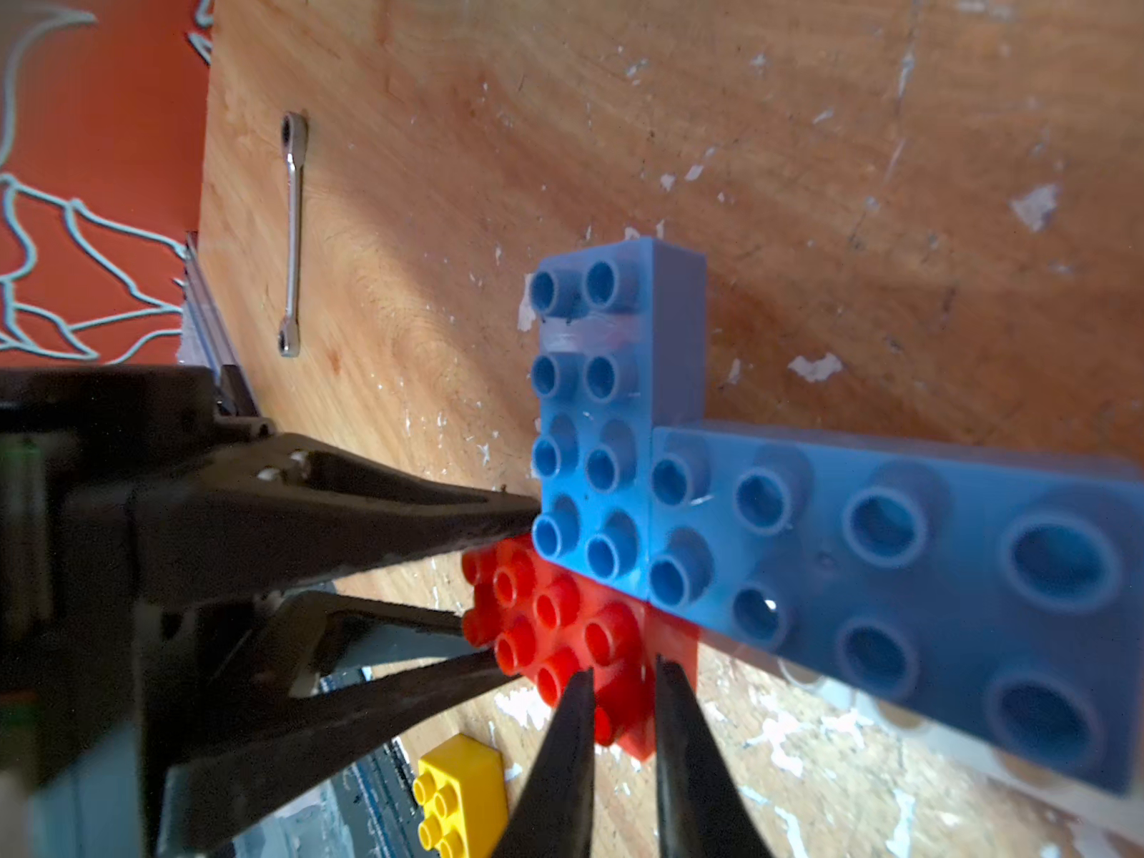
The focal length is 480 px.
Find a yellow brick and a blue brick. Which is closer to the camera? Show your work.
Yellow brick: pixel (456, 788), depth ≈ 18.6 cm
Blue brick: pixel (618, 299), depth ≈ 8.7 cm
Comparison: 8.7 < 18.6
Answer: blue brick
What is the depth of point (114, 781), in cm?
8.6
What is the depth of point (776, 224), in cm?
11.7
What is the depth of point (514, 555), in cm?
12.2
